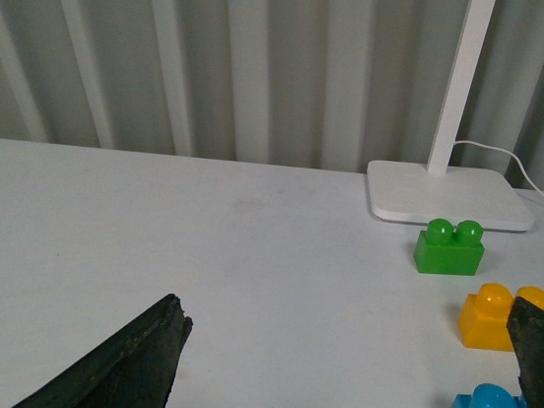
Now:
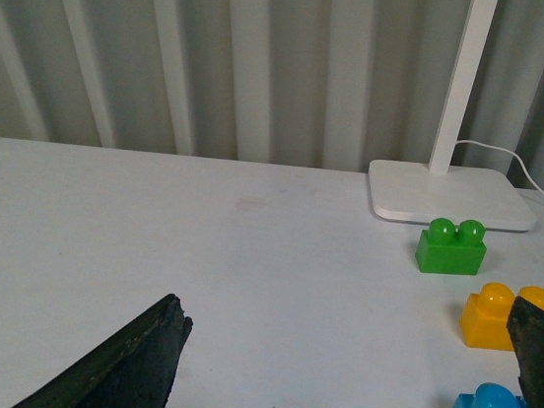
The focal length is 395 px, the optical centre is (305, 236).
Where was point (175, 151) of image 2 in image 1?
[174, 152]
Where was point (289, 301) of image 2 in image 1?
[287, 301]
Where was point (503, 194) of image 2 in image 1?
[501, 195]
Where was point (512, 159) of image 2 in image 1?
[511, 159]
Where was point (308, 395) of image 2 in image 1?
[307, 396]
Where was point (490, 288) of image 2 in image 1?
[488, 288]
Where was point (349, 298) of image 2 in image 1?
[347, 298]
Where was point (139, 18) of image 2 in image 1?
[137, 19]
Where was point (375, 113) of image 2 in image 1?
[374, 114]
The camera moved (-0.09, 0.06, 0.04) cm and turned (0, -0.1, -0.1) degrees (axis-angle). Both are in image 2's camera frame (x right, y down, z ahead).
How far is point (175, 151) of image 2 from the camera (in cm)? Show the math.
Match in image 1: (174, 152)
Lens distortion: small
Without the rotation = (174, 152) rotated by (0, 0.1, 0.1) degrees = (175, 152)
Disparity in y = 152 - 151 = 1 px, too small to triangulate
Depth by eye ≈ 72.8 cm
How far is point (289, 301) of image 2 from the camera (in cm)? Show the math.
Match in image 1: (287, 301)
Lens distortion: small
Without the rotation = (287, 301) rotated by (0, 0.1, 0.1) degrees = (288, 301)
Disparity in x = 288 - 289 = -1 px, too small to triangulate
Depth by eye ≈ 38.3 cm
